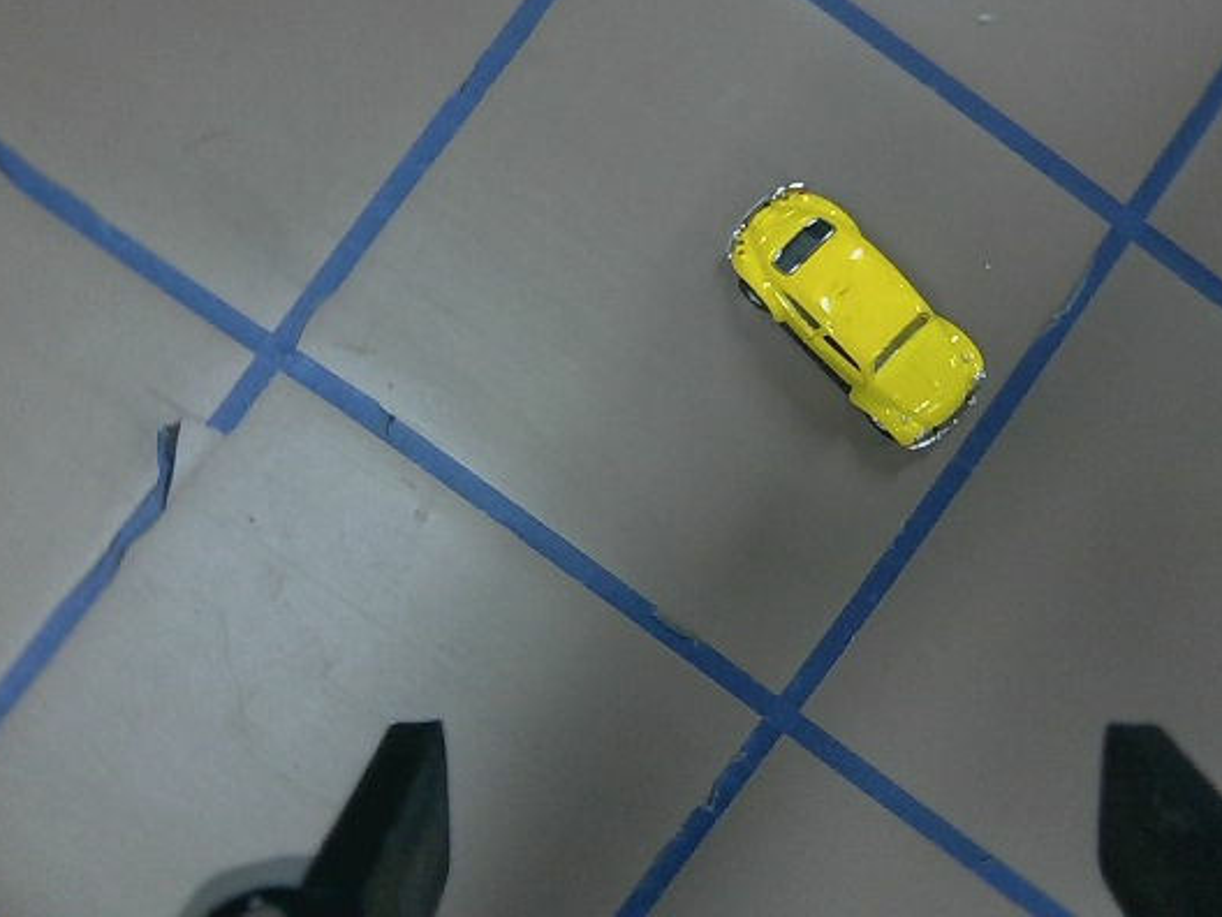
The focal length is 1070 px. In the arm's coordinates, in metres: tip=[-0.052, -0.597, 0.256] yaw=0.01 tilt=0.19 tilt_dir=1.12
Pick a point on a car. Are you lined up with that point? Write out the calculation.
Car: pixel (806, 267)
Spot straight below the gripper: (665, 549)
Error right in the image ≈ 0.053 m
Error up in the image ≈ 0.105 m
Image right, in the arm's axes = (cos(yaw), sin(yaw)) = (cos(0.01), sin(0.01)) = (1.000, 0.010)
Image up, in the arm's axes = (-sin(yaw), cos(yaw)) = (-0.010, 1.000)
Move = error right × image right + error up × image up = 0.053 × (1.000, 0.010) + 0.105 × (-0.010, 1.000) = (0.052, 0.106) m
Target = tip + move = (-0.052, -0.597) + (0.052, 0.106) = (0.000, -0.491) m
Length of the move = √(0.052² + 0.106²) = 0.118 m
Lined up (within 0.02 m)? 0.118 ≥ 0.02, so no
